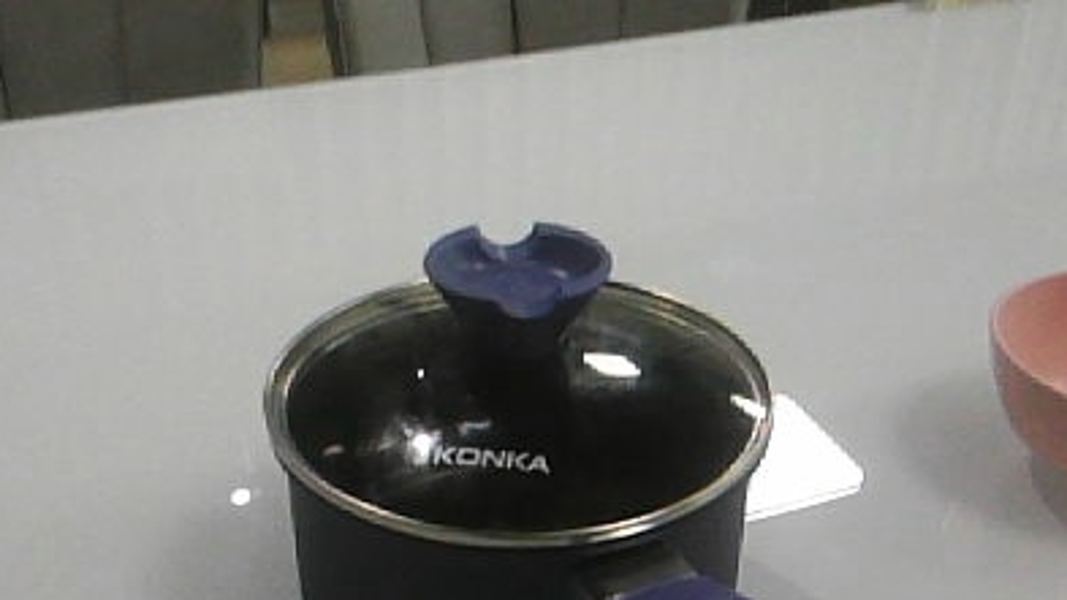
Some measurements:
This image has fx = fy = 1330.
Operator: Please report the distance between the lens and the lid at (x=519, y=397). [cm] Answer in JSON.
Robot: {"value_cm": 41.8}
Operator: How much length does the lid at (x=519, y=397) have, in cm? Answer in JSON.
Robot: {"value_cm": 17.0}
